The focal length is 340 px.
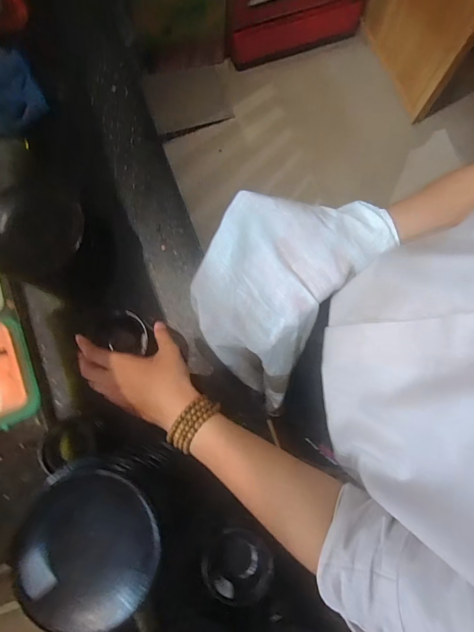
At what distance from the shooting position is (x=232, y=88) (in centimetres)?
181.3

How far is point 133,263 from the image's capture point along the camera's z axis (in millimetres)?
611

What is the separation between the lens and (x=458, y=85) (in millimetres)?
1689

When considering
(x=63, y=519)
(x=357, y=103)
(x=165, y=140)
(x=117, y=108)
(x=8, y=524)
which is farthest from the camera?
(x=357, y=103)

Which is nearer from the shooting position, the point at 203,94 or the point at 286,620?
the point at 286,620

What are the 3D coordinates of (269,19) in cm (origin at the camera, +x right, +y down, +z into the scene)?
(14.9, -136.5, 155.4)

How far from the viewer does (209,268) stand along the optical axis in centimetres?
37.5

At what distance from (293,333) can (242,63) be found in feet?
6.07

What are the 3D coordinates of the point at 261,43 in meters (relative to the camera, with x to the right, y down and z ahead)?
(0.120, -1.322, 1.641)

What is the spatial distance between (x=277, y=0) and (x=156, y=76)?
2.127 feet

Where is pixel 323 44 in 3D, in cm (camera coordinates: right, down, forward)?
(43.4, -136.0, 169.4)

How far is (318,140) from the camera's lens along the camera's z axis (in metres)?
1.71

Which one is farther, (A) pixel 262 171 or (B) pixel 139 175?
(A) pixel 262 171

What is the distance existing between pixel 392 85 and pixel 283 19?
1.975 feet

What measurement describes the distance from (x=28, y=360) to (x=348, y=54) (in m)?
1.99

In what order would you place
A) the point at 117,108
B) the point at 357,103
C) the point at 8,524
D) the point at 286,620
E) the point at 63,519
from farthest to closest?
1. the point at 357,103
2. the point at 117,108
3. the point at 8,524
4. the point at 286,620
5. the point at 63,519

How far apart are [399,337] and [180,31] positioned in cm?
184.0

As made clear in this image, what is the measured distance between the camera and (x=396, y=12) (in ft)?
4.94

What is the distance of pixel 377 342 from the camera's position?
0.32 metres

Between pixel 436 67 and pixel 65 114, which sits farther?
pixel 436 67

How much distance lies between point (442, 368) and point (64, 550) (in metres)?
0.37

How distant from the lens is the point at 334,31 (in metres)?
1.65

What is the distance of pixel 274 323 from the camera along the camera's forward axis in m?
0.39
